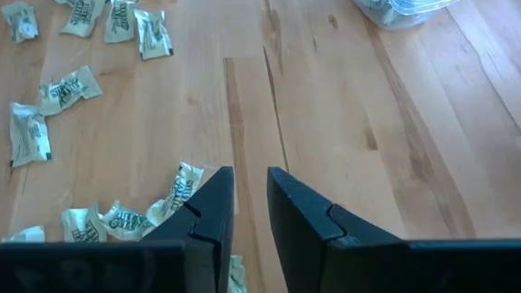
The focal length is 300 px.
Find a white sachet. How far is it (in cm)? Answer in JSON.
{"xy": [30, 139], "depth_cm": 24.9}
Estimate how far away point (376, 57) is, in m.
0.310
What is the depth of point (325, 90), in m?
0.290
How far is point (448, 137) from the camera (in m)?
0.273
